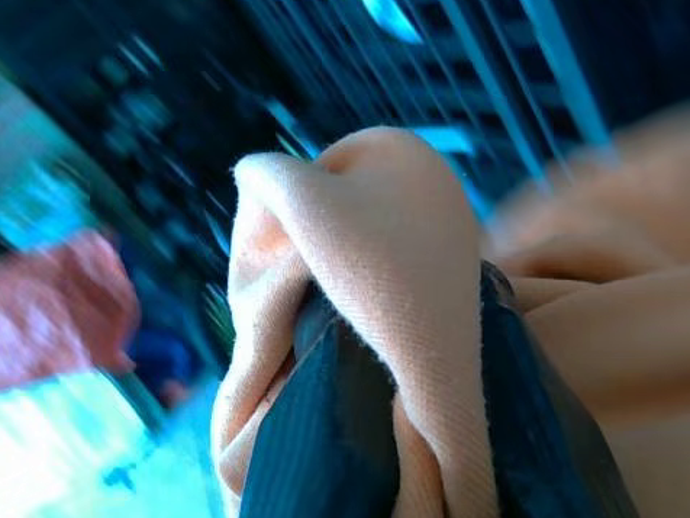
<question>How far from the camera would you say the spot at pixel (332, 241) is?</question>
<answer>6.7 cm</answer>
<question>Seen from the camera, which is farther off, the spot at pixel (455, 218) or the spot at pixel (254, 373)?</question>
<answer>the spot at pixel (254, 373)</answer>
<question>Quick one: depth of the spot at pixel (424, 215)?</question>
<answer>7.2 cm</answer>
